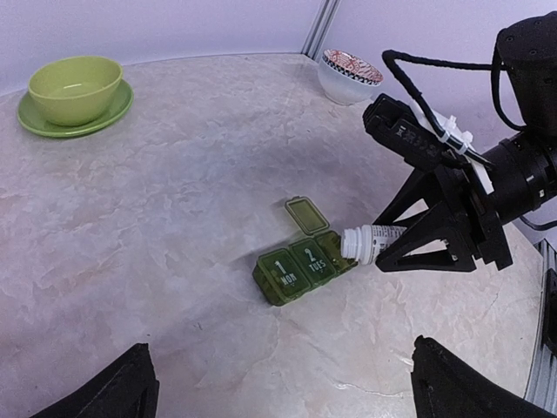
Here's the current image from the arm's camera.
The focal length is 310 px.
How far must the end effector move forward until its tips are level with the small white bottle @ [364, 243]? Measure in cm. No need to be exact. Digits only.
14
My fingers vs the small white bottle @ [364, 243]: how far apart, left to right? Measure in cm. No need to be exact.
right 7
